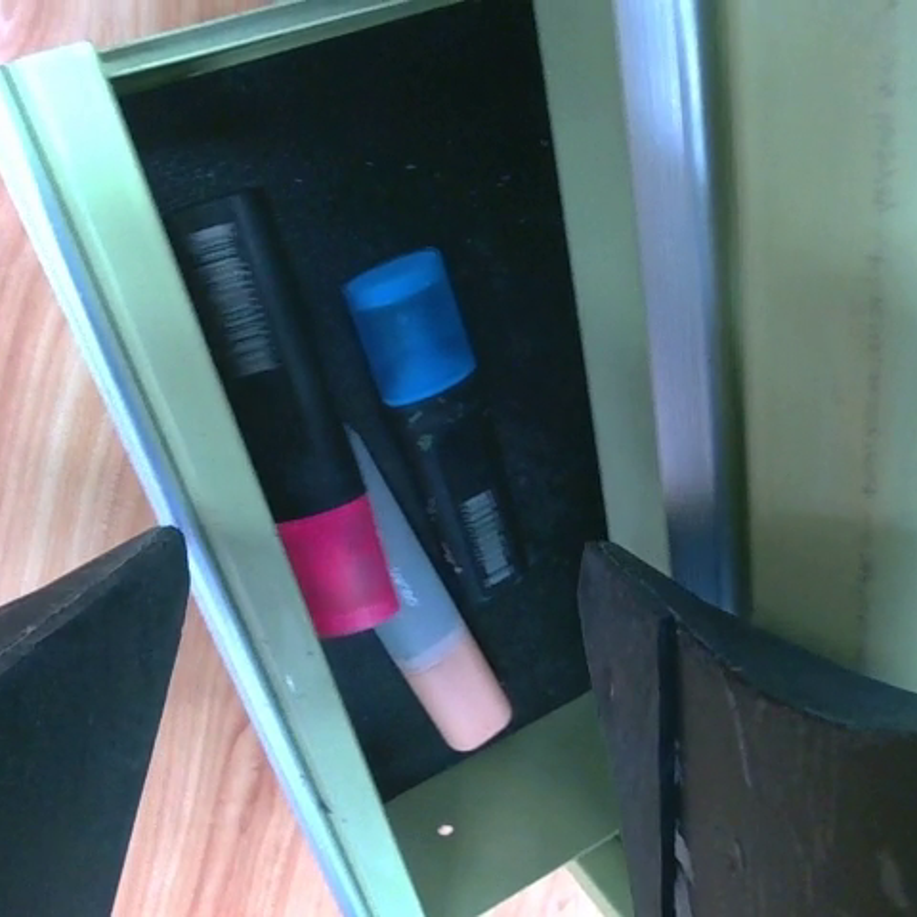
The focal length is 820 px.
(1) A puck slides from the pink-capped black marker at column 232, row 262 horizontally toward the left border of the image. Will it go over the image's central vertical line?
[1] no
[2] yes
Solution: [1]
(2) Turn the photo upside down with a half-turn. Is the pink-capped black marker at column 232, row 262 then to the right or left of the blue-capped marker at column 400, row 295?
[1] right
[2] left
Solution: [1]
